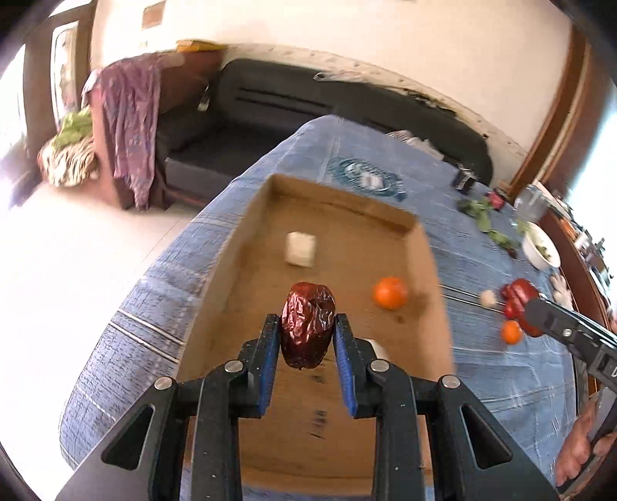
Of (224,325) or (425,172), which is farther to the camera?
(425,172)

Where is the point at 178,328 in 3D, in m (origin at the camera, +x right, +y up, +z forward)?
(-0.103, -0.056, 0.166)

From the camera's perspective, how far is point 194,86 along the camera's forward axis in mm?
1057

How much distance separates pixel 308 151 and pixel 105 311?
1.107 m

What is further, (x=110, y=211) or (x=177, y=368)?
(x=110, y=211)

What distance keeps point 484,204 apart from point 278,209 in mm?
535

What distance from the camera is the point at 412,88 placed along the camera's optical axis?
1099mm

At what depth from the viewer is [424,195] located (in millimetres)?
427

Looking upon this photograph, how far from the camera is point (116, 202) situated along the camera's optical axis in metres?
1.100

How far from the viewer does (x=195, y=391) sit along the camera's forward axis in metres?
0.068

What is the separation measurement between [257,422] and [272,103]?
1.479 metres

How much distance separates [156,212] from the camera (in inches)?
47.83

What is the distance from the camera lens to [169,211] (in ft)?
4.080

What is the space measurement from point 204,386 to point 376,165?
494 millimetres

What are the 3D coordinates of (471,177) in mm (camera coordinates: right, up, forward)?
(421, 208, 472)

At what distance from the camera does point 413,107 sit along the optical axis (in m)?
1.048

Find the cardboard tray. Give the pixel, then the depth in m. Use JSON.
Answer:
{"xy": [231, 293], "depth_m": 0.203}

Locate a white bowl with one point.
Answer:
[540,251]

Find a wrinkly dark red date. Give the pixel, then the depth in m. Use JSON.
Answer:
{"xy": [307, 330], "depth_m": 0.105}

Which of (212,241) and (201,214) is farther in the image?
(201,214)
